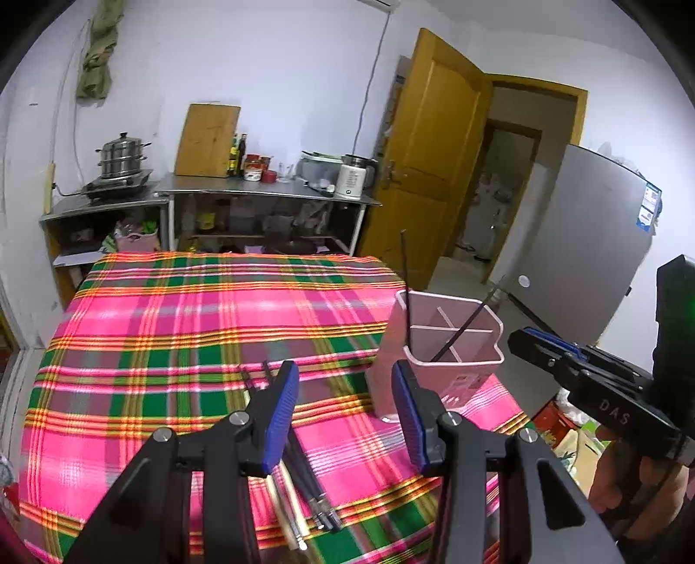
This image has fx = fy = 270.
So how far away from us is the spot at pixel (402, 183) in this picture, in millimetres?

1533

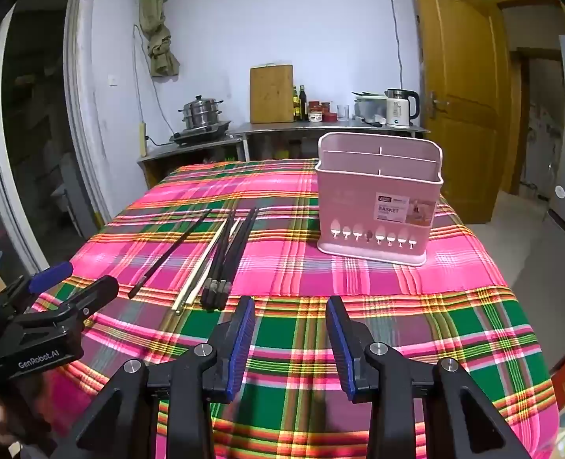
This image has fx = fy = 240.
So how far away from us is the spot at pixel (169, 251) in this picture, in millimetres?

347

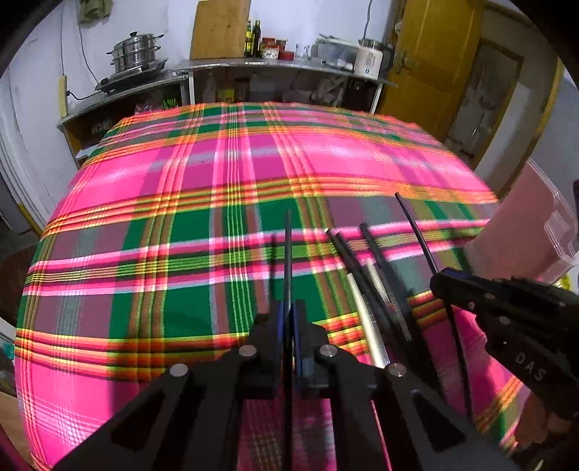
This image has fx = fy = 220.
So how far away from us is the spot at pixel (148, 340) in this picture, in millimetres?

118

